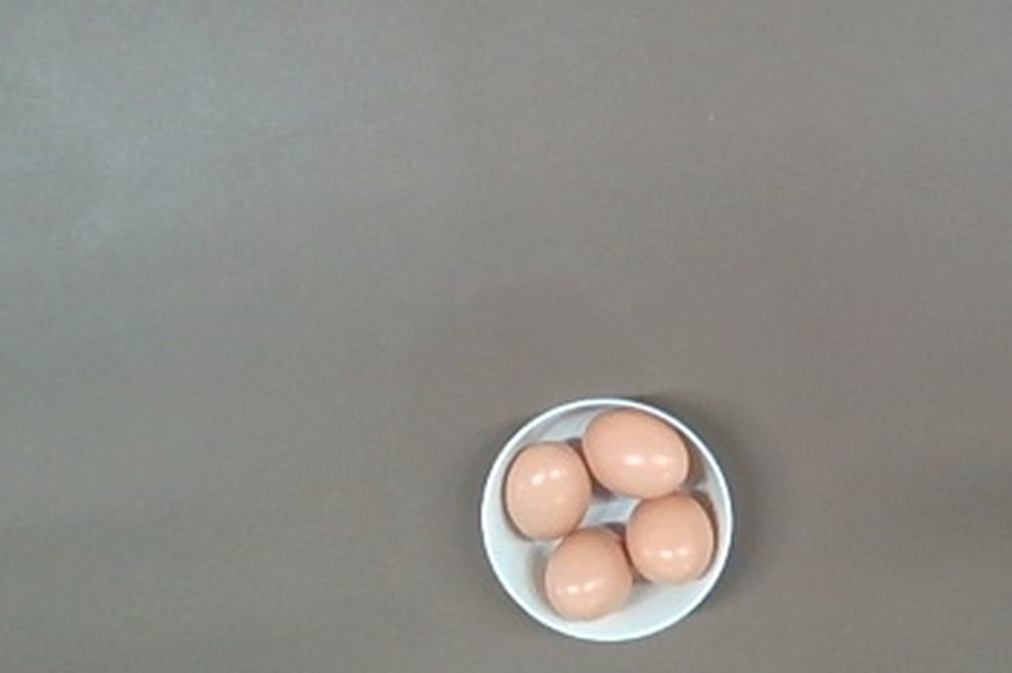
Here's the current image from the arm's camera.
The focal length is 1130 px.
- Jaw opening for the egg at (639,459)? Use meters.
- 0.050 meters
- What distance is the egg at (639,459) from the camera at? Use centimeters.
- 52.7 centimeters
